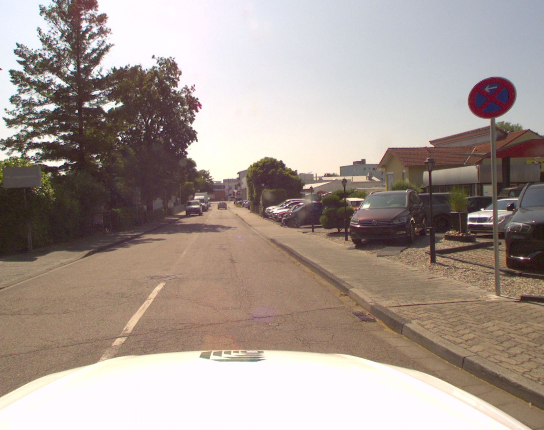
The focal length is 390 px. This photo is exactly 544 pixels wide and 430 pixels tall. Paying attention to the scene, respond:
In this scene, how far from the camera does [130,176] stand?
93.7 feet

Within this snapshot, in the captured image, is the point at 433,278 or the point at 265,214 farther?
the point at 265,214

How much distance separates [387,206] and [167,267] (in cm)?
715

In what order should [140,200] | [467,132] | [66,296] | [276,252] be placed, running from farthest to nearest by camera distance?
[467,132], [140,200], [276,252], [66,296]

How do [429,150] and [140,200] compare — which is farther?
[429,150]

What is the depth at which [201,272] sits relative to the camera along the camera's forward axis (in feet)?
28.3

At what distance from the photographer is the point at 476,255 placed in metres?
10.4

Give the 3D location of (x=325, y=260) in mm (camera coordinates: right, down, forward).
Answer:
(1243, 1112, 10048)

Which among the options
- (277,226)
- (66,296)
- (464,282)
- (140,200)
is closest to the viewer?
(66,296)

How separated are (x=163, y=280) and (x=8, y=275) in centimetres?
388

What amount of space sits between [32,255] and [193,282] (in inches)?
291

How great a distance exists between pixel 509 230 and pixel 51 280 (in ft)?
30.5

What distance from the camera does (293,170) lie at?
45.3 m

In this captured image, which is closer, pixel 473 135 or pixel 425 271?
pixel 425 271

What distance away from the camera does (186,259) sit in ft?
35.7

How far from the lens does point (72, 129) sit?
924 inches

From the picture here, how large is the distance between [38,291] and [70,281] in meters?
0.88

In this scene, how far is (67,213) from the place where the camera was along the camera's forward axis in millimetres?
15770

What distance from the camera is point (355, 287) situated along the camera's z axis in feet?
22.8

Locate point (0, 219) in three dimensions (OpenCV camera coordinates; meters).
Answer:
(-9.33, 0.16, 12.42)

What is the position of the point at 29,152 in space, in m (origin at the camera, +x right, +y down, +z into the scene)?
(-15.97, -4.01, 23.93)

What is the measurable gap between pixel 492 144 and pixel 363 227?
38571 mm

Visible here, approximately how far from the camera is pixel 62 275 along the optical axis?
8561 mm
